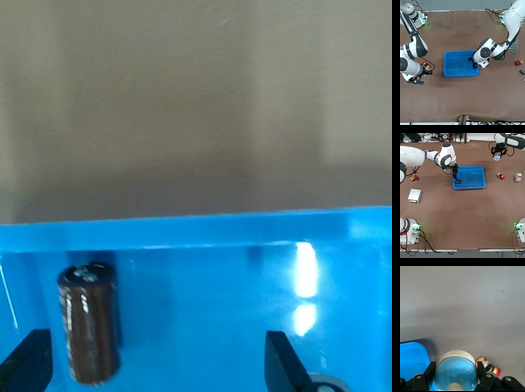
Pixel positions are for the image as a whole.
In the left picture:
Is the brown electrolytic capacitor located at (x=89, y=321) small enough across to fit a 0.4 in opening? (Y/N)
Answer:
N
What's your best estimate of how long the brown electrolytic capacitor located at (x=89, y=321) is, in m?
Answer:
0.065 m end to end.
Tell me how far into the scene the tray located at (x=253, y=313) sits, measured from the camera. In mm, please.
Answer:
192 mm or so.
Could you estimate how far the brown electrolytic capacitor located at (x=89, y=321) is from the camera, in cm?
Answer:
Its depth is about 18.4 cm.
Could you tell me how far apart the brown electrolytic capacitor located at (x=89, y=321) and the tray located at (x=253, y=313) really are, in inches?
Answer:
3.4 in or so.
